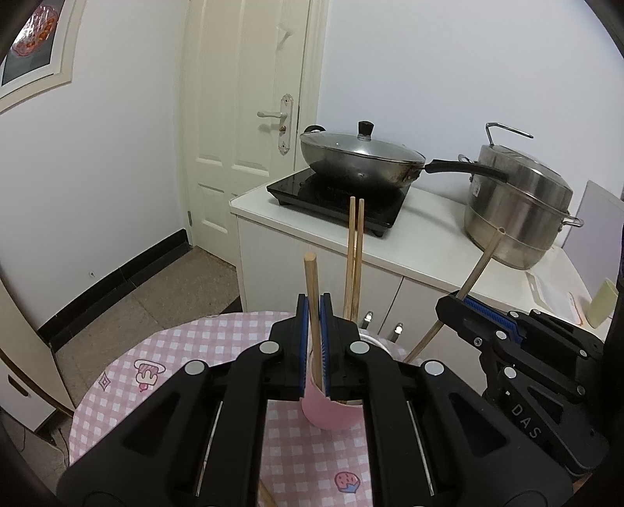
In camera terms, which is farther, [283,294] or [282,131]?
[282,131]

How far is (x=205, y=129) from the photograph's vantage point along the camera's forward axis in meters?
1.118

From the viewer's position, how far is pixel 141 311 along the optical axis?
1.075 meters

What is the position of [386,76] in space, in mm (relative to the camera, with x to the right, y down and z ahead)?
(239, -543, 642)

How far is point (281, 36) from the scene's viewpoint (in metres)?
0.706

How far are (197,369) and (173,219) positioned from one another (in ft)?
5.702

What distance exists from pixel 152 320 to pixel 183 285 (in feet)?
1.034

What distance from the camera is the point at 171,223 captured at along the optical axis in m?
1.495

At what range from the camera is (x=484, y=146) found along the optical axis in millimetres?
431

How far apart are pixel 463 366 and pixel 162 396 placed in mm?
570

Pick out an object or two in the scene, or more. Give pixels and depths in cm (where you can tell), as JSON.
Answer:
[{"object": "small pink cup", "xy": [331, 412], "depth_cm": 17.5}, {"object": "pink checked cloth", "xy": [187, 351], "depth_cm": 28.1}, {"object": "pale round wooden chopstick", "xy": [312, 296]}]

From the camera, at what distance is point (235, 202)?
534 millimetres

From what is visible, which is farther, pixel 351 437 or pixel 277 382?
pixel 351 437

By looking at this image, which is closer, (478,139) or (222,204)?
(478,139)

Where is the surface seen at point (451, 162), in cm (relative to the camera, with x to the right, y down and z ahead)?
(26.7, -15.1, 39.8)

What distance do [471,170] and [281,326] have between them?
1.457 ft

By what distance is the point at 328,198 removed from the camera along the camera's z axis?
505 millimetres

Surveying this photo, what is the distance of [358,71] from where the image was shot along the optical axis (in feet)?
2.208
